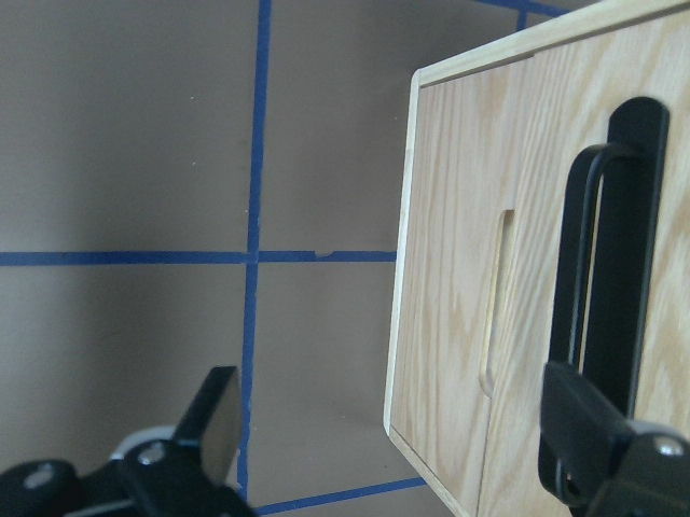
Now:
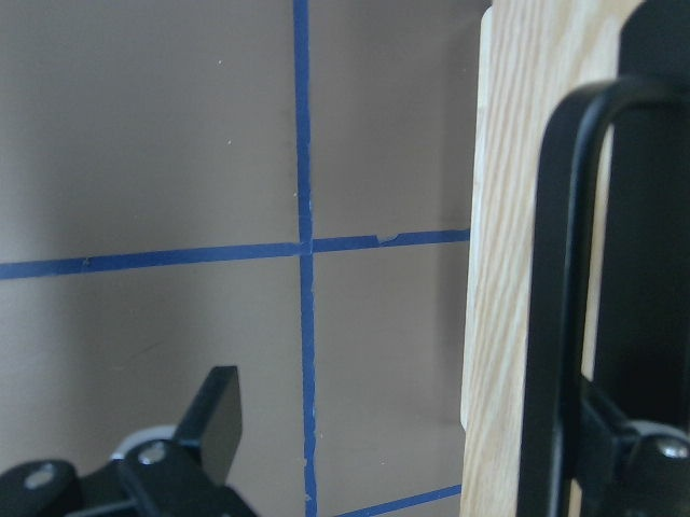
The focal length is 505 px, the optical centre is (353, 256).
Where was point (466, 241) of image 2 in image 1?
[391, 262]
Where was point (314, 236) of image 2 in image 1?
[260, 248]
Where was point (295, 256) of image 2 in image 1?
[243, 264]
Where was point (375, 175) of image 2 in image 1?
[316, 200]
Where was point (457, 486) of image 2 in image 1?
[381, 485]
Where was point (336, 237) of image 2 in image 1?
[280, 250]
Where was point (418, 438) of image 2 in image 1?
[344, 437]
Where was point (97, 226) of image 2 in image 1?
[72, 224]
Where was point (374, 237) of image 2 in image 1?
[312, 252]
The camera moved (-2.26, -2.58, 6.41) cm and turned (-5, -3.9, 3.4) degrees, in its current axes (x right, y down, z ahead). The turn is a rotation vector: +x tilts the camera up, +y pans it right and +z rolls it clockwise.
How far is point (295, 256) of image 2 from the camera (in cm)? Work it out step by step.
Match in image 1: (243, 264)
Lens distortion: small
Without the rotation = (243, 264) rotated by (5, 3.9, -3.4) degrees = (278, 225)
Shift in y = 225 - 256 = -31 px
Pixels from centre = 225 - 256 = -31 px
Depth = (focal length * move down - pixels from centre * move ahead) / shift = (505 * (-2.58) - (-31) * 6.41) / (-31) = (-1302.9 - (-198.71)) / (-31) = -1104.19 / (-31) = 35.6 cm
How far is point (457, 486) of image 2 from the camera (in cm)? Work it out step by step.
Match in image 1: (381, 485)
Lens distortion: small
Without the rotation = (381, 485) rotated by (5, 3.9, -3.4) degrees = (426, 432)
Shift in y = 432 - 486 = -54 px
Pixels from centre = 432 - 256 = 176 px
Depth = (focal length * move down - pixels from centre * move ahead) / shift = (505 * (-2.58) - 176 * 6.41) / (-54) = (-1302.9 - 1128.16) / (-54) = -2431.06 / (-54) = 45.0 cm
